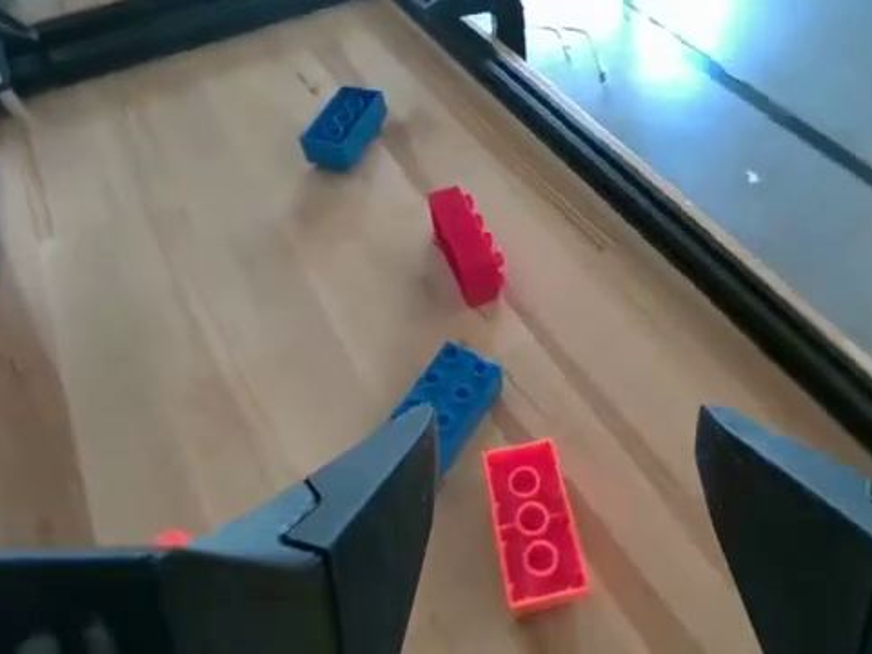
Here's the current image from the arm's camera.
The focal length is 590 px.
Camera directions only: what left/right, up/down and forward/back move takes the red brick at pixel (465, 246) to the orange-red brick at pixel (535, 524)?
3.5 cm right, 12.6 cm down, 7.6 cm back.
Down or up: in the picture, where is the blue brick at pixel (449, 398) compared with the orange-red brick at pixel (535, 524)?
Up.
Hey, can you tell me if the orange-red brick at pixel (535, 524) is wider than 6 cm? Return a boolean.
False
